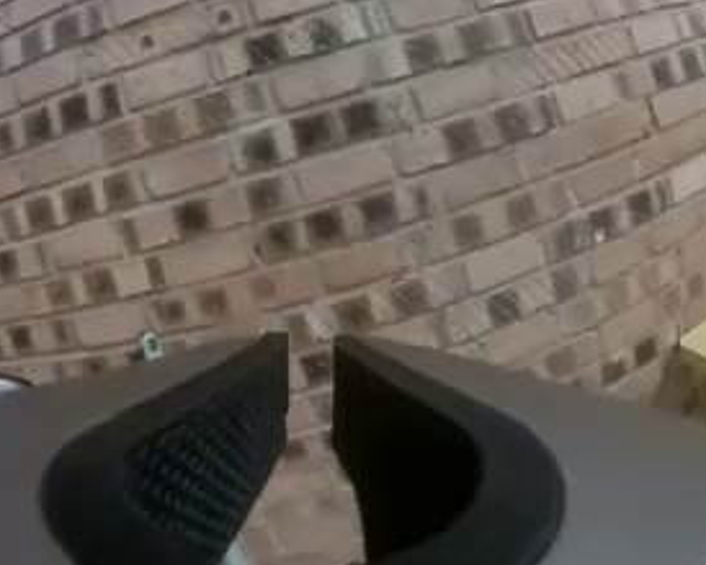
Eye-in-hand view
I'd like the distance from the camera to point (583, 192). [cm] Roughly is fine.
51 cm.
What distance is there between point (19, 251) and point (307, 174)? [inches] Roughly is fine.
17 in.
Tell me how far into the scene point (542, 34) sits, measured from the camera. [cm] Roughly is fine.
44 cm.
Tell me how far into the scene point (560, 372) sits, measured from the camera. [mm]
587 mm.
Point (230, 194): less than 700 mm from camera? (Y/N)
Y.
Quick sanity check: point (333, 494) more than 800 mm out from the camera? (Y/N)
N.
